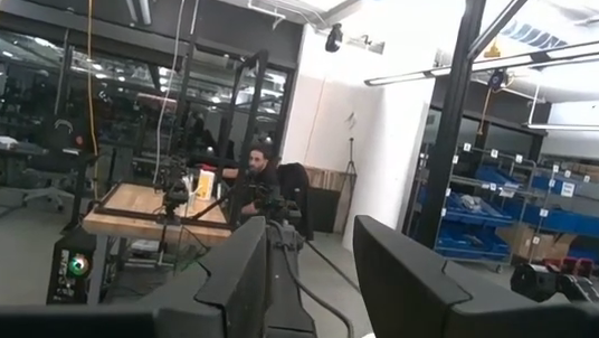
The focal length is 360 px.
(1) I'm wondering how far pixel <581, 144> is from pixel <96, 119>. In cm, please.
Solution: 678.5
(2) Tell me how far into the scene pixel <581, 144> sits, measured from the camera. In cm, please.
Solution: 548.5
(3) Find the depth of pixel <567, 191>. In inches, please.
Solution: 224.9
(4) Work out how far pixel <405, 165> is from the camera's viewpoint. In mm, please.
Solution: 4968
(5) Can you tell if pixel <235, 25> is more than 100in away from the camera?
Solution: Yep
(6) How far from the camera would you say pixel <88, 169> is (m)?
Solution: 4.259
